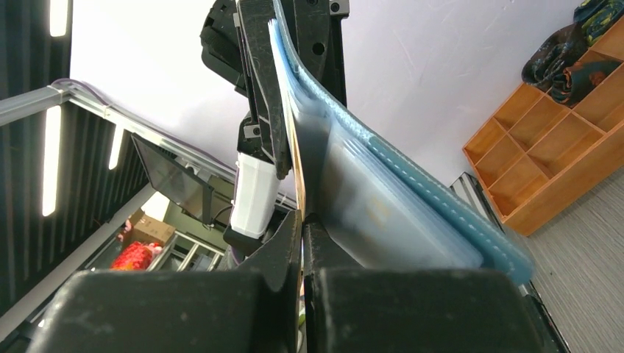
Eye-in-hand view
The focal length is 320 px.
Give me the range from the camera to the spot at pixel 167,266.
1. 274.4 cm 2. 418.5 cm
2.
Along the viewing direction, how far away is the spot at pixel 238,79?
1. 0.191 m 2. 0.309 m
2.
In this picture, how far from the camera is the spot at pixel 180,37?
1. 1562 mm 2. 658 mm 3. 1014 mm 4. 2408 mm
2.
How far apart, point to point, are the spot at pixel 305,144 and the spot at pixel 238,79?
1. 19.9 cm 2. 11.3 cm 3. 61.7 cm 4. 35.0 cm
1.
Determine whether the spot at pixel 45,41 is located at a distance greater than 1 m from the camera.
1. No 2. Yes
2.
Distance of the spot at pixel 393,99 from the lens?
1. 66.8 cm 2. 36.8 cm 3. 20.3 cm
1.
